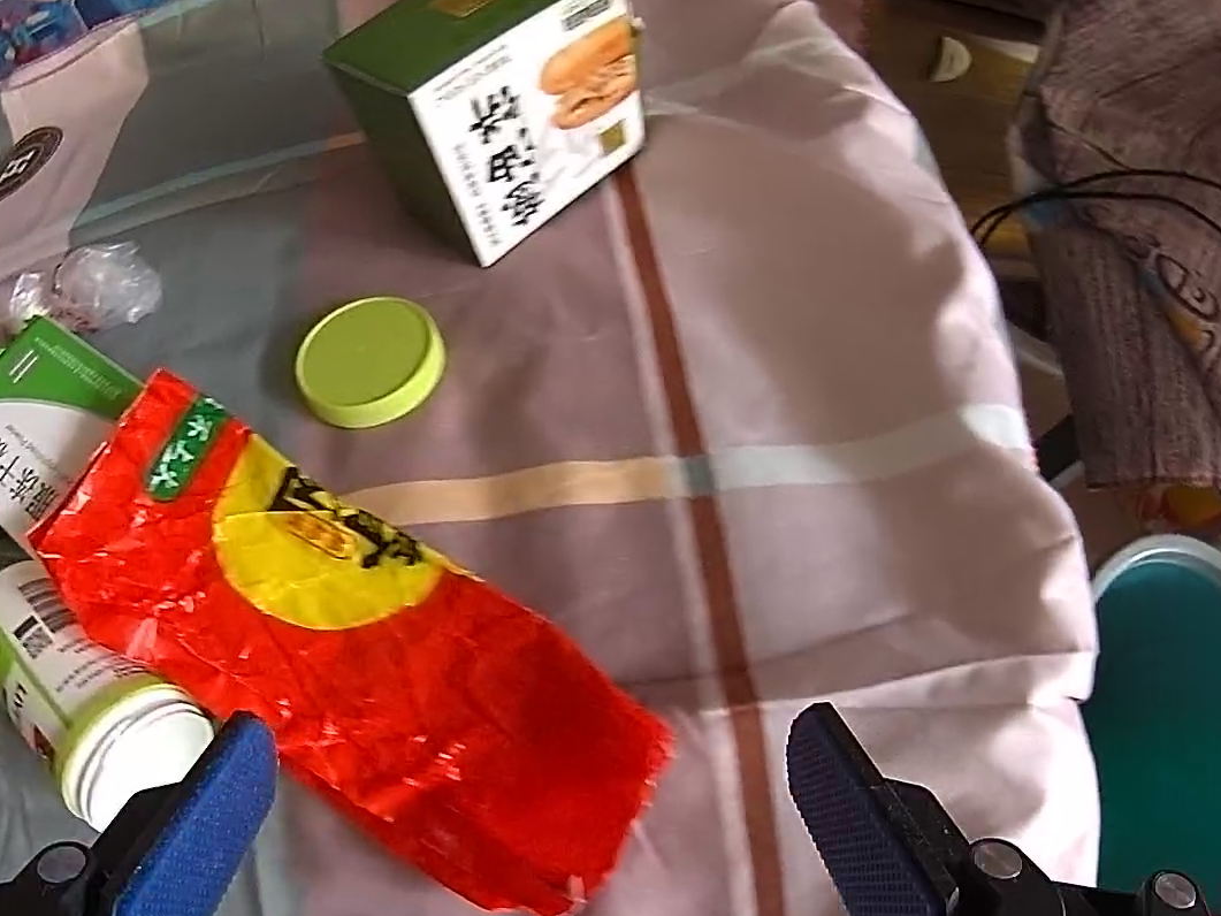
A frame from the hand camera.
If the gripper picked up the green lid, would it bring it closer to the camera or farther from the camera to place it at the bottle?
closer
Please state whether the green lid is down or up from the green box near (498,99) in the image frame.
down
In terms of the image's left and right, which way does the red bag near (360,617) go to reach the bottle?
left
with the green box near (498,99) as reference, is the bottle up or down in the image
down
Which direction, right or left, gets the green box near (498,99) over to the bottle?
left
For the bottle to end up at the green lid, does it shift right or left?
right
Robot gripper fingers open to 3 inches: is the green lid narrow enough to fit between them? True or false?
True.
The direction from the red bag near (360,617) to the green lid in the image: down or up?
up
